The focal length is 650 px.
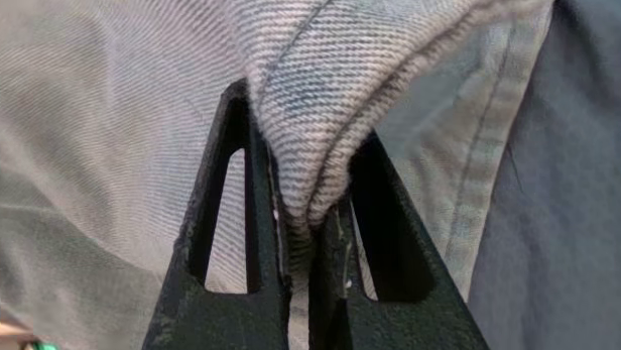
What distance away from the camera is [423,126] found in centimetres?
34.7

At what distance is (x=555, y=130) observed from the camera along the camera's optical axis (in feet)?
1.166

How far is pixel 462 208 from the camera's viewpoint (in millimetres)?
355

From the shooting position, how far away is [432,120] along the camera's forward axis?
34.8 cm

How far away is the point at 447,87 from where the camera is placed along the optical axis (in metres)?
0.343

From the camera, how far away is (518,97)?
0.346 metres

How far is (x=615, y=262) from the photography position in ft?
1.116

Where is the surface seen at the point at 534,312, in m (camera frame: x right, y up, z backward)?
(0.114, -0.069, -0.353)

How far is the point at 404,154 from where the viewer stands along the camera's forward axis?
0.345 metres

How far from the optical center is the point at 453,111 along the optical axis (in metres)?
0.349
